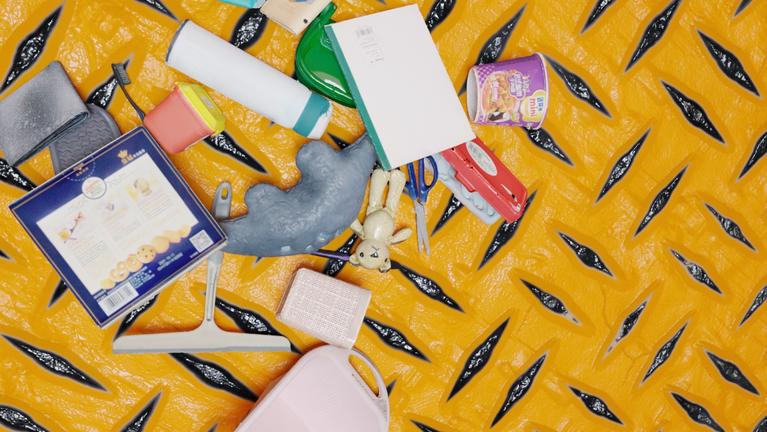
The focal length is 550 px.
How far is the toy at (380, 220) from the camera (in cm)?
81.7
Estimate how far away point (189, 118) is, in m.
0.688
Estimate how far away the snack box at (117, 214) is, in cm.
67.8
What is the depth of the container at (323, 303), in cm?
80.3
